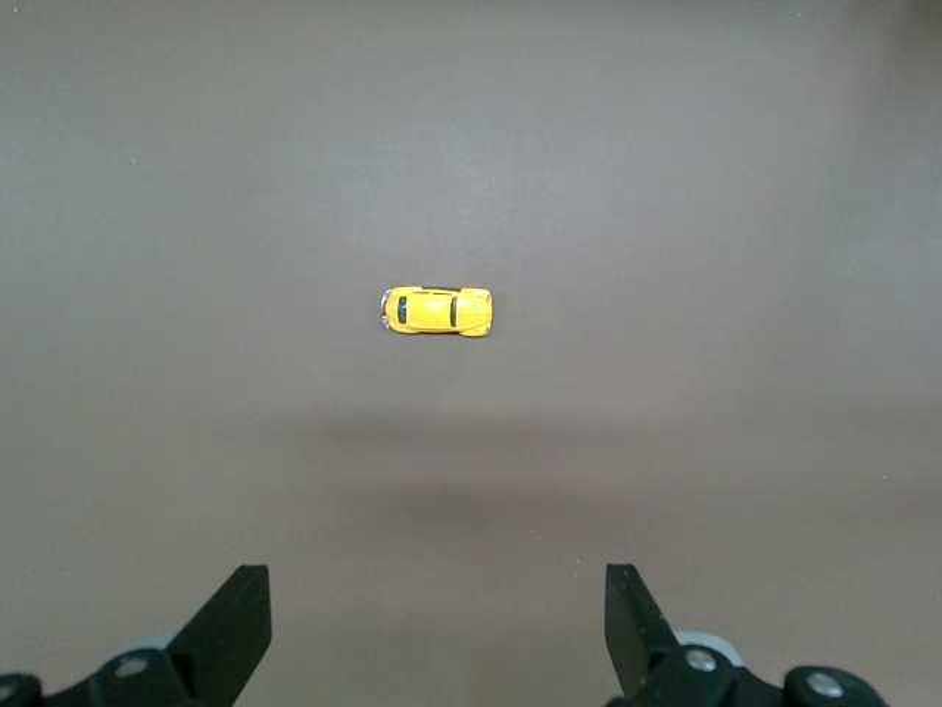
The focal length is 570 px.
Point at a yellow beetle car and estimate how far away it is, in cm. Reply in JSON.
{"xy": [414, 308], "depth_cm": 54.8}
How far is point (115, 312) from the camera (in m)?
0.574
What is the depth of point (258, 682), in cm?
63.7
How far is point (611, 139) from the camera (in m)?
0.550
